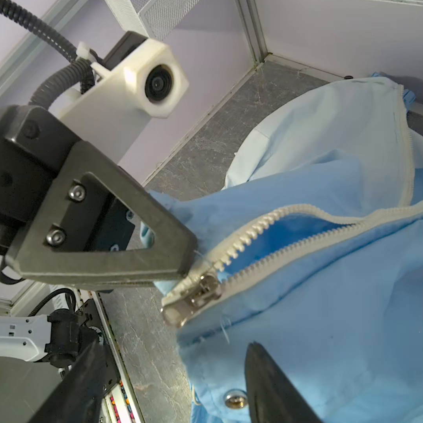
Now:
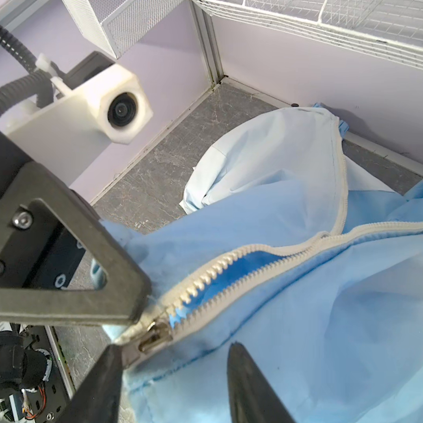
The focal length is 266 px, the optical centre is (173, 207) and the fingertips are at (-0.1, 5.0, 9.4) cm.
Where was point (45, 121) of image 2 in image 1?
[89, 103]
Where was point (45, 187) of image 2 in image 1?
[94, 161]
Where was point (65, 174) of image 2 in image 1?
[110, 152]
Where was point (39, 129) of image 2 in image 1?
[84, 111]
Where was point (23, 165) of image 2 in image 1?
[73, 144]
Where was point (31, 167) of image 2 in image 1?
[80, 145]
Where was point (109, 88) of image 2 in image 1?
[143, 62]
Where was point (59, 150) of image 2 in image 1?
[103, 129]
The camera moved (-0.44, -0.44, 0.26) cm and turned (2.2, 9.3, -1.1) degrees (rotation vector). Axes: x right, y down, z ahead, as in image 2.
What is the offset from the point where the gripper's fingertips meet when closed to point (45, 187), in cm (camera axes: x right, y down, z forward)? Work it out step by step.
Same point in image 1: (94, 161)
Lens distortion: small, but non-square pixels can throw off triangulation
Depth by eye: about 11.0 cm
Right of the camera = (x - centre x) * depth / focal length = (45 - 173) * 11.0 / 266 = -5.3 cm
Down from the camera = (y - centre y) * depth / focal length = (187 - 207) * 11.0 / 266 = -0.8 cm
Offset = (right, down, depth) - fingertips = (-5.3, -0.8, 11.0) - (-0.1, 5.0, 9.4) = (-5.2, -5.8, 1.6) cm
Would closing now pinch that exact spot? no
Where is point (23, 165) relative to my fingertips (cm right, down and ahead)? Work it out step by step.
Same point in image 1: (73, 144)
Lens distortion: small, but non-square pixels can throw off triangulation
Depth by eye: about 11.4 cm
Right of the camera = (x - centre x) * depth / focal length = (23 - 173) * 11.4 / 266 = -6.4 cm
Down from the camera = (y - centre y) * depth / focal length = (165 - 207) * 11.4 / 266 = -1.8 cm
Offset = (right, down, depth) - fingertips = (-6.4, -1.8, 11.4) - (-0.1, 5.0, 9.4) = (-6.3, -6.8, 2.0) cm
Would closing now pinch that exact spot? no
